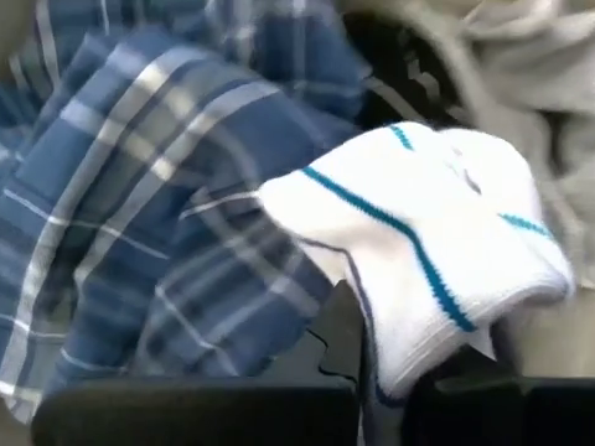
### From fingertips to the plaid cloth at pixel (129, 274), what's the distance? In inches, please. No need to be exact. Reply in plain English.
Measured at the fingertips, my distance to the plaid cloth is 3 inches.

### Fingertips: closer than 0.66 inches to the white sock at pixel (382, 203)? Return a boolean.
False

